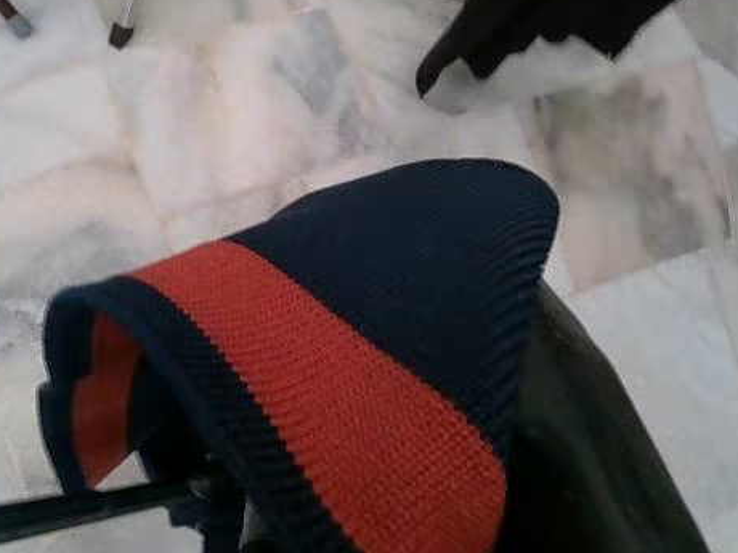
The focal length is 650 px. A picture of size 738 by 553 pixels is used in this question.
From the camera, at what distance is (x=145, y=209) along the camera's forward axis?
0.783 metres

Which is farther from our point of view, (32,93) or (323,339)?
(32,93)

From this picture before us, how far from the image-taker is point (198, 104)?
844 millimetres

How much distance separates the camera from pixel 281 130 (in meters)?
0.862

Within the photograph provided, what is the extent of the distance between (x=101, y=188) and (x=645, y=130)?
79.1 centimetres

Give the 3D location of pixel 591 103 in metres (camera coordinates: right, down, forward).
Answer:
(0.334, -0.263, 1.000)

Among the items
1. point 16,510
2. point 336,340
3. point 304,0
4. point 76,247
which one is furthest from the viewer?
point 304,0

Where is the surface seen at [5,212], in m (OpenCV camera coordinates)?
(-0.435, -0.076, 0.741)

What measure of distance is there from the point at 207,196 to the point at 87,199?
147 mm

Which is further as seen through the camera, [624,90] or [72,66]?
[624,90]

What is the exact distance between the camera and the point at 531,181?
92 millimetres

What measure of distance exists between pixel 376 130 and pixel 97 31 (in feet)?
1.333

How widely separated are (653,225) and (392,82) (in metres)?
0.424

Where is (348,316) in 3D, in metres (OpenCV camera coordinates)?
(-0.002, 0.004, 0.065)

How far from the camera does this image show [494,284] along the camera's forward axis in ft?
0.221

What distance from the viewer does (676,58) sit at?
1.071 metres

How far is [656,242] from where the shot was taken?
37.42 inches

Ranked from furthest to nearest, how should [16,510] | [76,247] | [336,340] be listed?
[76,247] > [16,510] > [336,340]

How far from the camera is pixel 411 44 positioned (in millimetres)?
958

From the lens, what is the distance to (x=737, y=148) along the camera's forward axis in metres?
1.040

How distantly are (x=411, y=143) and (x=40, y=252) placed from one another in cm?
50.1

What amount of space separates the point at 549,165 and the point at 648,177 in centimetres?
15.7
